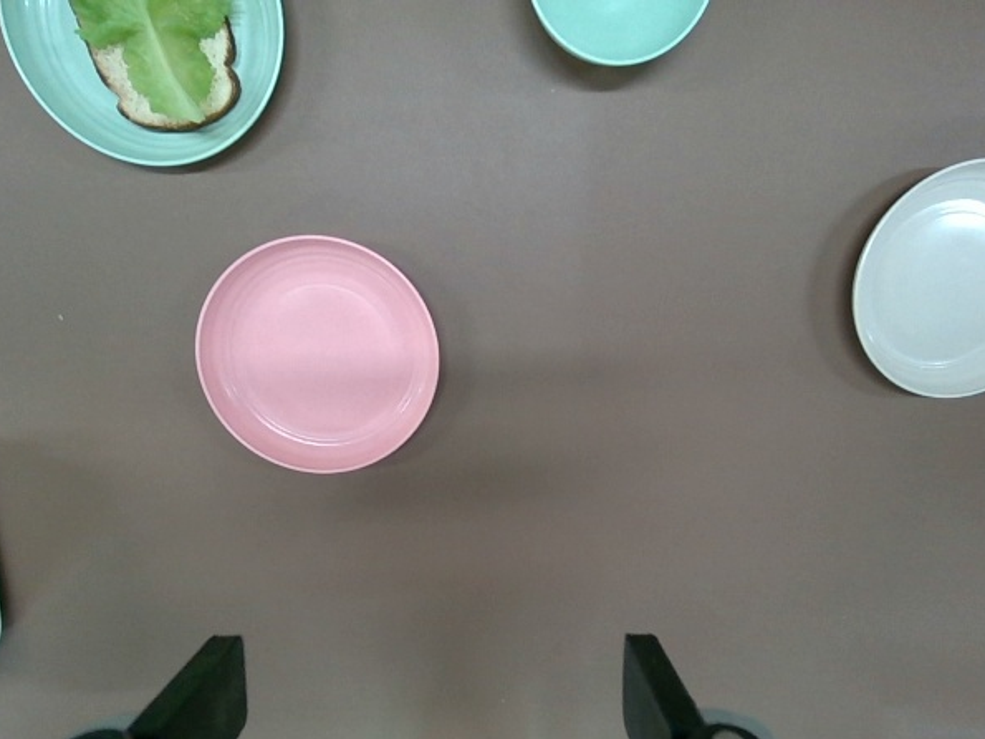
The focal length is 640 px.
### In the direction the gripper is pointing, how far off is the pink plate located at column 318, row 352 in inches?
15.3

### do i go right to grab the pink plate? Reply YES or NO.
NO.

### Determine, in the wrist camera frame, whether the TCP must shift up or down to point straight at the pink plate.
up

